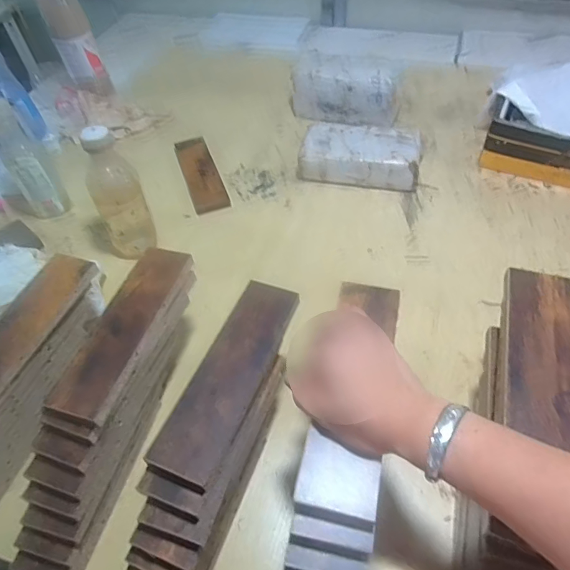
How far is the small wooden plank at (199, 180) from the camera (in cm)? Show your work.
Endpoints: (189, 139), (214, 211)
Physical size ≈ 14.3 cm
Size in pixels = √((214 - 189)² + (211 - 139)²) = 76 px
Focal length ≈ 450 px
Distance from the camera = focal length × physical size / size in pixels = 450 × 14.3 / 76 = 84.7 cm
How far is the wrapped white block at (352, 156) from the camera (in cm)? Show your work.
Endpoints: (299, 149), (420, 162)
Physical size ≈ 21.9 cm
Size in pixels = √((420 - 299)² + (162 - 149)²) = 122 px
Distance from the camera = focal length × physical size / size in pixels = 450 × 21.9 / 122 = 80.8 cm
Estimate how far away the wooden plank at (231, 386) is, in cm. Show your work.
Endpoints: (284, 288), (173, 478)
Physical size ≈ 21.5 cm
Size in pixels = √((284 - 173)² + (478 - 288)²) = 220 px
Distance from the camera = focal length × physical size / size in pixels = 450 × 21.5 / 220 = 44.0 cm
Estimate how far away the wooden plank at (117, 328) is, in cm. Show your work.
Endpoints: (183, 252), (72, 421)
Physical size ≈ 21.6 cm
Size in pixels = √((183 - 72)² + (421 - 252)²) = 202 px
Distance from the camera = focal length × physical size / size in pixels = 450 × 21.6 / 202 = 48.1 cm
